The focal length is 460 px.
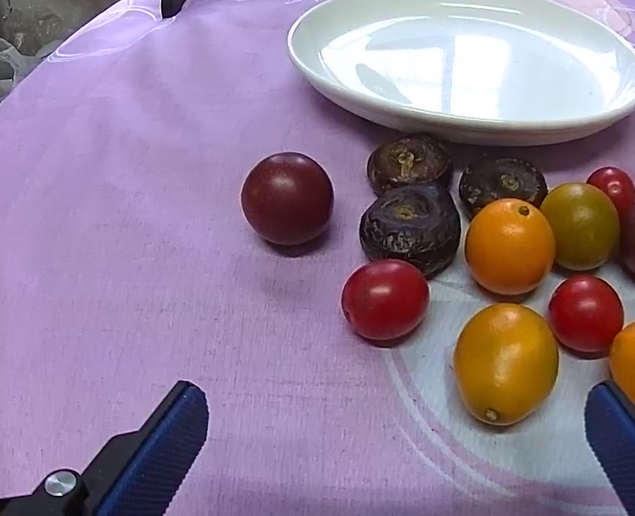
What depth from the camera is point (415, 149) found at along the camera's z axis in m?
0.219

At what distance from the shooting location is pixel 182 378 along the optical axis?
175 mm

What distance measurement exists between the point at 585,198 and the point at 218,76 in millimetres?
275

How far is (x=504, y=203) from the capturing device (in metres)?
0.167

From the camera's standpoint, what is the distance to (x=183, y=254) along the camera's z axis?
0.218 metres

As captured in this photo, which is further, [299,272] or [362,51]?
[362,51]

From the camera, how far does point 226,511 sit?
0.139 meters

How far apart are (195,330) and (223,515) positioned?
0.256 ft

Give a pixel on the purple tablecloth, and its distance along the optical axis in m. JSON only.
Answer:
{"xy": [103, 230], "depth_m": 0.237}

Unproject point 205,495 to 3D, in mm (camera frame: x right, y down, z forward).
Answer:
(-42, 82, 143)

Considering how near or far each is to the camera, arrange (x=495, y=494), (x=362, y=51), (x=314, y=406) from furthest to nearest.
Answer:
(x=362, y=51)
(x=314, y=406)
(x=495, y=494)

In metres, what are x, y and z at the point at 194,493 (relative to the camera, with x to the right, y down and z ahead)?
(-0.046, 0.082, 0.144)

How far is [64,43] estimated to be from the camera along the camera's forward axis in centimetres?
44.0

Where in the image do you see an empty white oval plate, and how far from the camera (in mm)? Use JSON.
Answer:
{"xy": [552, 123], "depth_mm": 196}

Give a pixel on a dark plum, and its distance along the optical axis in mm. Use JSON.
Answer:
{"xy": [287, 197], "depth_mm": 192}

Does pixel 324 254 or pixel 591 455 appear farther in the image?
pixel 324 254

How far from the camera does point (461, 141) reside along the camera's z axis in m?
0.222

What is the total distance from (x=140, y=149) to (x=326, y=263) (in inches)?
6.31

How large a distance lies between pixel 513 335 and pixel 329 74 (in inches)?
9.08

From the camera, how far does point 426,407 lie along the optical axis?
15.4 cm
